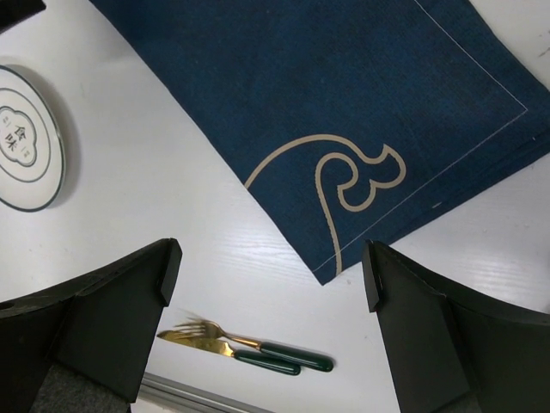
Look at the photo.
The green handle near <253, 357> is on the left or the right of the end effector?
left
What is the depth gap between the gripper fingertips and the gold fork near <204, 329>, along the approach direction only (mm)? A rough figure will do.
66 millimetres
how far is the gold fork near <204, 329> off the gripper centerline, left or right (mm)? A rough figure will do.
90 millimetres to the left
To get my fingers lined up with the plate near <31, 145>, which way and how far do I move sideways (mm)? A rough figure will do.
315 millimetres to the left
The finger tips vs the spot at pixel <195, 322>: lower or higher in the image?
higher
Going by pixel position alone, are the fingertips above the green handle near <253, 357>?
yes
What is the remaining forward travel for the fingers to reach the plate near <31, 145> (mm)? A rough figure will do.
245 millimetres
